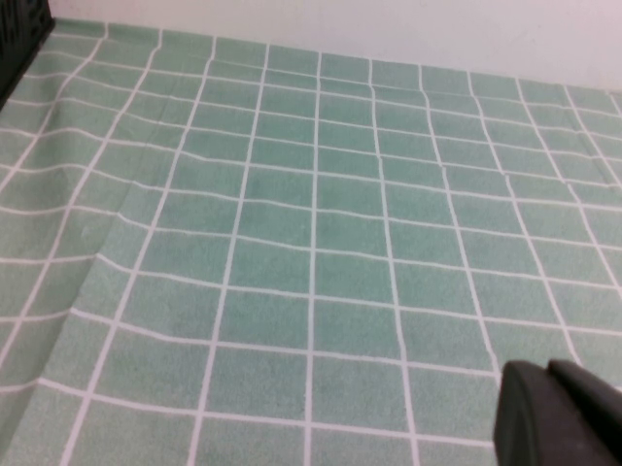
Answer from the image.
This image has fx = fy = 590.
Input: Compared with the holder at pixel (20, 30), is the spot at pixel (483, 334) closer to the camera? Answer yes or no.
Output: Yes.
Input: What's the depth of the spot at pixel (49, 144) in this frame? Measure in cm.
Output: It's about 39.0 centimeters away.
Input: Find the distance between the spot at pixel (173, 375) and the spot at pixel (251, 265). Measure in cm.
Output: About 8.5 centimeters, straight-line.
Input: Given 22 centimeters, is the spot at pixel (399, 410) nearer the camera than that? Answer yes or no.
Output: No.
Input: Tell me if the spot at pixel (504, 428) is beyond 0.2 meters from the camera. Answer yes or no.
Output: No.
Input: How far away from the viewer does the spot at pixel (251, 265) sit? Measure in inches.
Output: Maybe 13.3 inches.
